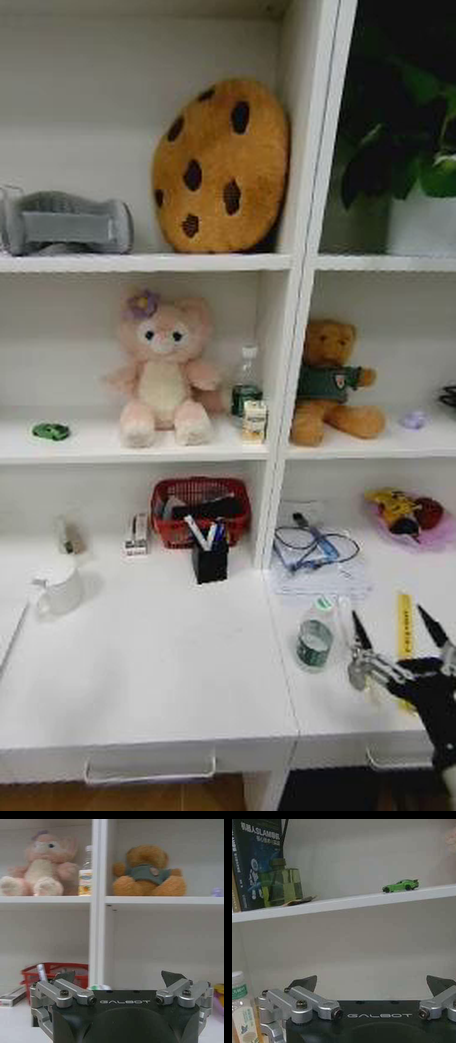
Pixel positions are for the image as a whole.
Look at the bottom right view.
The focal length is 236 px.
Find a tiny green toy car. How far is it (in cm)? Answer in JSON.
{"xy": [400, 885], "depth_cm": 51.5}
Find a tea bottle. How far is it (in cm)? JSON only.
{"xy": [241, 1014], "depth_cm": 54.5}
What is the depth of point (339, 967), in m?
0.74
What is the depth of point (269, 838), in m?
0.63
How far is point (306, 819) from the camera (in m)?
0.67
